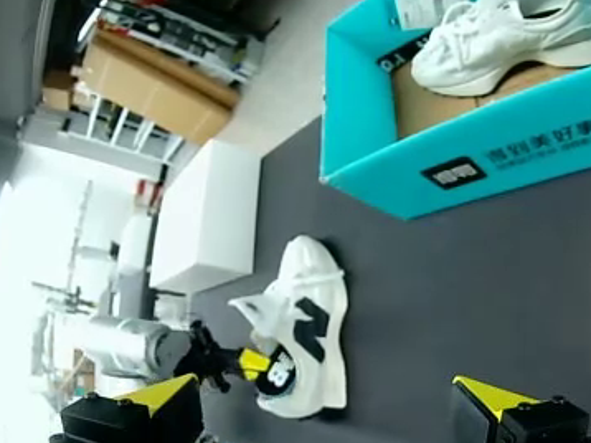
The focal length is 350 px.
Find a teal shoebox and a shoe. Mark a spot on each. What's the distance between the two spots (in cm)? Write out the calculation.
Teal shoebox: at (487, 146), depth ≈ 28.6 cm
Shoe: at (297, 316), depth ≈ 49.0 cm
Gap across the image ≈ 26.5 cm
Depth gap = 49.0 − 28.6 = 20.4 cm
Total distance = √(gap across the image² + depth gap²) = √(26.5² + 20.4²) = 33.4 cm
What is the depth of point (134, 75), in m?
2.70
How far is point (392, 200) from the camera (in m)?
0.42
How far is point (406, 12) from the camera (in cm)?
41.1
